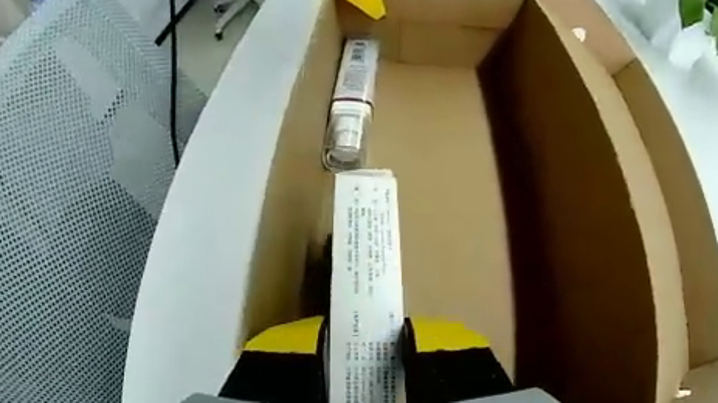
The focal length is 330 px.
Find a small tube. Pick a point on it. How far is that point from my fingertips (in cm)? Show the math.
Where the fingertips would meet: pixel (393, 309), depth ≈ 12.8 cm
Small tube: pixel (345, 146), depth ≈ 20.4 cm
Forward = object depth - fingertip depth = 20.4 - 12.8 = 7.6 cm
Right of the fingertips ≈ -2.4 cm
Down from the fingertips ≈ -7.4 cm
Straight-line distance = √(forward² + right² + down²) = √(7.6² + (-2.4)² + (-7.4)²) = 10.9 cm
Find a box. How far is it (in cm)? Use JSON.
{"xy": [555, 223], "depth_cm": 16.8}
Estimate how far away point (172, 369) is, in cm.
14.8
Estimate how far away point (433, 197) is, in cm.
21.0
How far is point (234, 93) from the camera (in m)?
0.265
